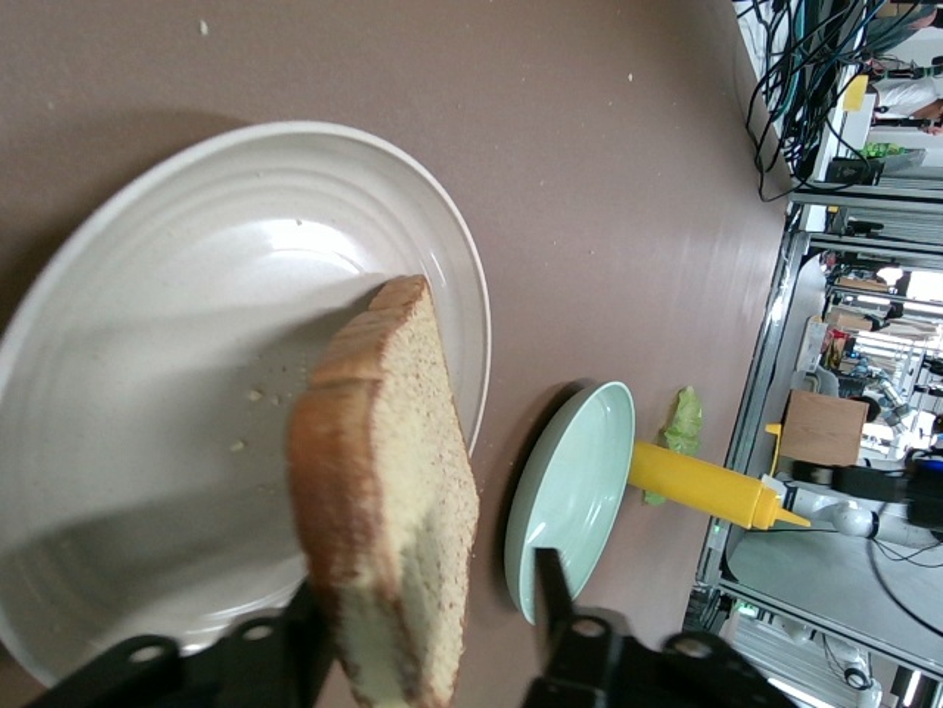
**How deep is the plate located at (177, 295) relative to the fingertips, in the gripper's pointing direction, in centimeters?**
0.6 centimeters.

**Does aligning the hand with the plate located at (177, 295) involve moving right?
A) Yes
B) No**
B)

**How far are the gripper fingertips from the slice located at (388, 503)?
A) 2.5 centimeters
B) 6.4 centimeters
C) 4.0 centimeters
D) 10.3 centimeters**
B)

